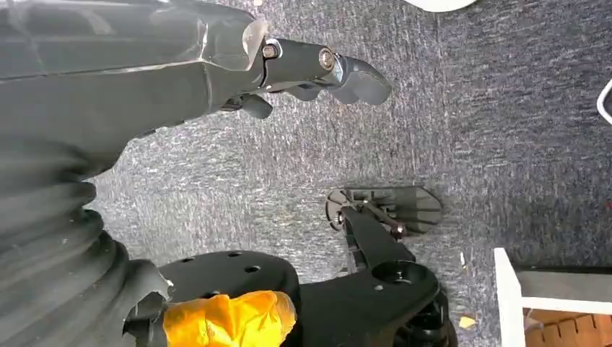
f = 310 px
(1) From this vantage point, how far off is pixel column 431, row 18?
A: 12 inches
B: 37 inches
C: 21 inches
D: 7 inches
Solution: C
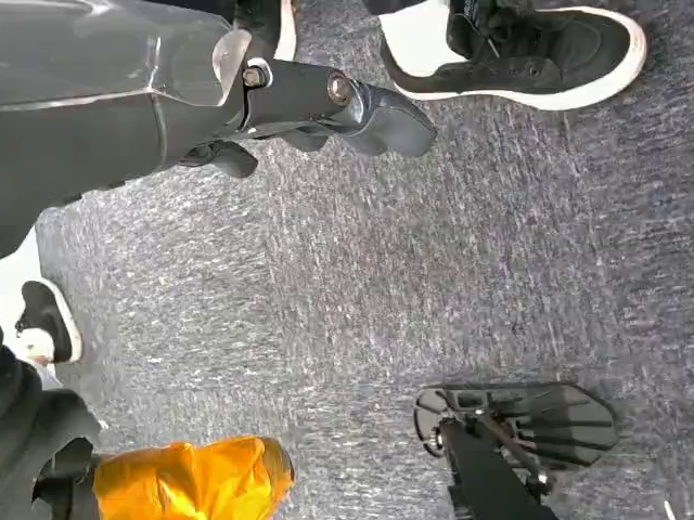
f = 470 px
(2) From this vantage point, how far off is pixel column 544, row 416?
A: 13 inches
B: 22 inches
C: 7 inches
Solution: B
